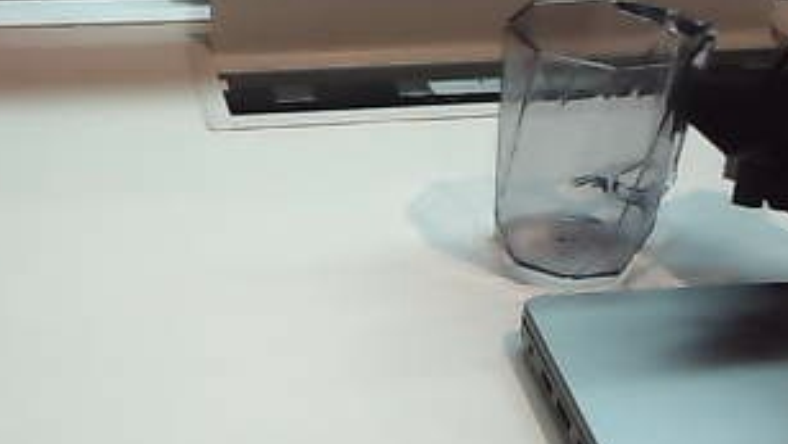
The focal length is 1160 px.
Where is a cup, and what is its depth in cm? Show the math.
Pixel: (591, 134)
Edges: (540, 273), (618, 2)
Span in the image = √((618 − 540)² + (273 − 2)²) = 282 px
Real span ≈ 12.2 cm
Distance = focal length × real span / span in the image = 1160 × 12.2 / 282 = 50.2 cm
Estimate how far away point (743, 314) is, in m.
0.464
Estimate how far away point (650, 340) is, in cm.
44.9
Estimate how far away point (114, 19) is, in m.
0.740
